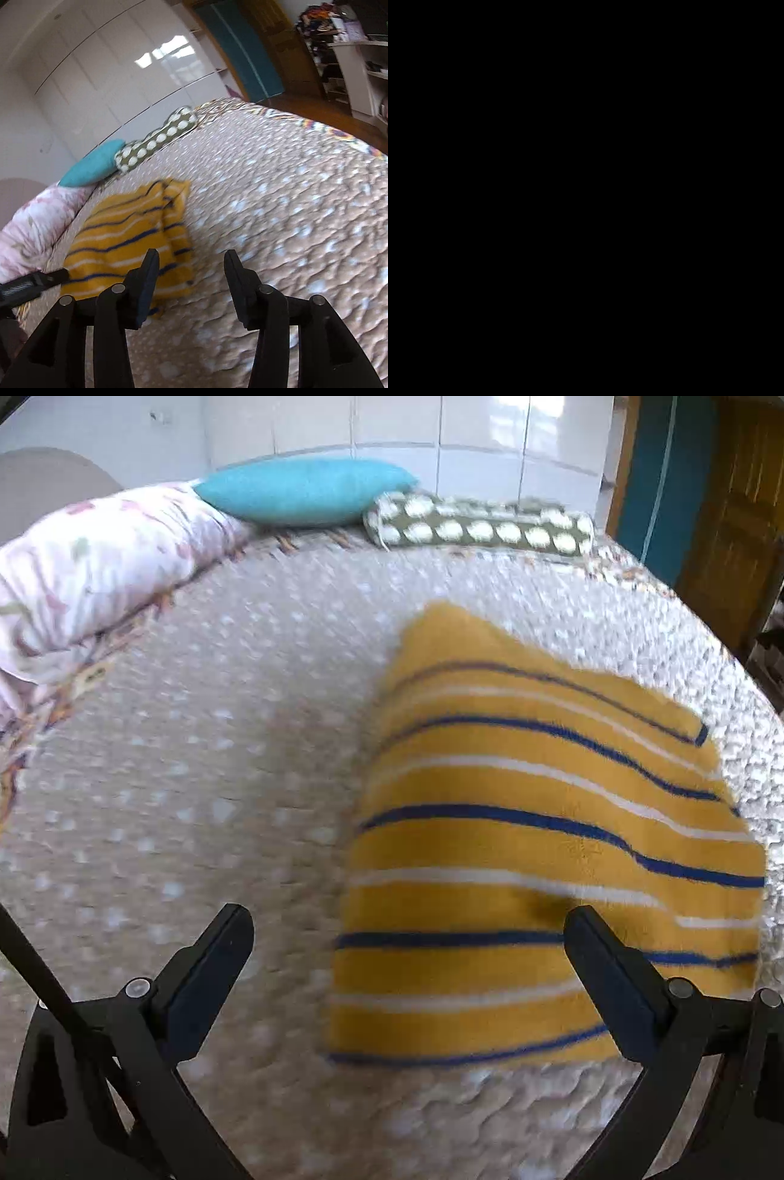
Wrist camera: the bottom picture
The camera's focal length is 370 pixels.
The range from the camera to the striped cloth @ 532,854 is 11.3 centimetres.
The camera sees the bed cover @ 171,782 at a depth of 22.5 centimetres.
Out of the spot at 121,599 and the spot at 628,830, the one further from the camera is the spot at 121,599.
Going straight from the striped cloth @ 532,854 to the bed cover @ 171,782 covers 23.0 centimetres.
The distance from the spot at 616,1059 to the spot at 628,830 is 10.9 centimetres.
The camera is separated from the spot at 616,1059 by 11.2 centimetres.
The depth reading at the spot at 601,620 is 37.7 centimetres.
